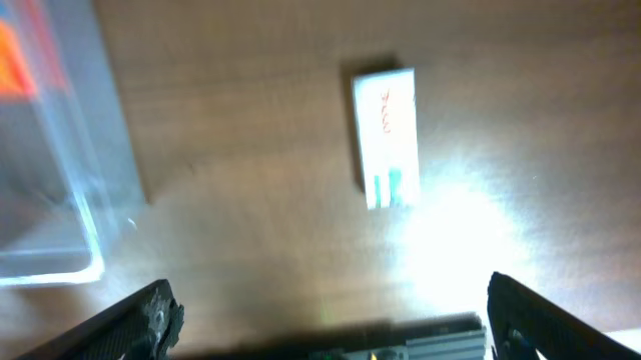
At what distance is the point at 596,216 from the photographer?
367 millimetres

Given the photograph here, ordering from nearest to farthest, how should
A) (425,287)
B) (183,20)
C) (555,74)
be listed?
(183,20) → (555,74) → (425,287)

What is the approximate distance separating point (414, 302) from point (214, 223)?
25.9 cm

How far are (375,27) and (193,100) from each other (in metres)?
0.18

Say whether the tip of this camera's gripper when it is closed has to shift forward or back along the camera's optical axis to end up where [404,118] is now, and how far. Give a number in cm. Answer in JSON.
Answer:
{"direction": "forward", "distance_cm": 21.3}

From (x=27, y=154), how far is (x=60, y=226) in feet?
0.27

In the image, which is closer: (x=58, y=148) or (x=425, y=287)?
(x=58, y=148)

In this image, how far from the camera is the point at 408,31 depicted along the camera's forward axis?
0.30m

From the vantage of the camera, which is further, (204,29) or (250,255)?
(250,255)

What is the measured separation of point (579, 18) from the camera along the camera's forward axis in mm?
297

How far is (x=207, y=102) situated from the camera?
1.034ft

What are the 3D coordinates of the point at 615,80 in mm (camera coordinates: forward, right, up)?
(317, 293, 97)

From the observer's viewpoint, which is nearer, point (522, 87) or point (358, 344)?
point (522, 87)

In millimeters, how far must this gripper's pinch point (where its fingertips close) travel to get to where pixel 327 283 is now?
308

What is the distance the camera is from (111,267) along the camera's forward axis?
0.37 metres

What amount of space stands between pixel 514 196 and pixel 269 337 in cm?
33.9

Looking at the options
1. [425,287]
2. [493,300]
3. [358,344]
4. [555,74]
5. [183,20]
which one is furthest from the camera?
[358,344]

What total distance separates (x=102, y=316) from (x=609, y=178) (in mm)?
462

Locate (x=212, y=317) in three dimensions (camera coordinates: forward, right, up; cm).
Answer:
(40.3, -13.1, -17.3)

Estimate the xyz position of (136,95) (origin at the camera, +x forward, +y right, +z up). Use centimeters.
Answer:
(31.1, -17.4, 8.0)

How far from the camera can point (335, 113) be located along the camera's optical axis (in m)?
0.32

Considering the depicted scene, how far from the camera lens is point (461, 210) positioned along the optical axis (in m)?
0.36

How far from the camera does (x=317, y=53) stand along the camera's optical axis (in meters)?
0.30

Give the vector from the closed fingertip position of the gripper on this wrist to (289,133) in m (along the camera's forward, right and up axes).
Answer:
(0.233, -0.028, 0.080)

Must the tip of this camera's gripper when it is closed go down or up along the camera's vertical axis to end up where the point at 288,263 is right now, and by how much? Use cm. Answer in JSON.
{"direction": "down", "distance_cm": 6.4}

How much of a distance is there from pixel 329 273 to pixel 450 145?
0.20m

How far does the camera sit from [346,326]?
1.350 ft
